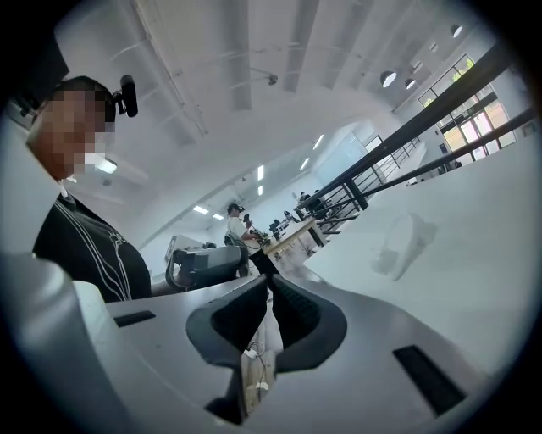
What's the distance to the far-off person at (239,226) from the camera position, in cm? 196.1 centimetres.
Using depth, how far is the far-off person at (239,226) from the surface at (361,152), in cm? 553.3 centimetres.
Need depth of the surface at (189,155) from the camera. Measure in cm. 251.5 centimetres.
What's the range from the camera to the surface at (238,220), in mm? 2015 millimetres.
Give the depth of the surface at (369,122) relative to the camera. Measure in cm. 363.8 centimetres.
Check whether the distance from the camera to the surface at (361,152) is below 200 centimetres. No.
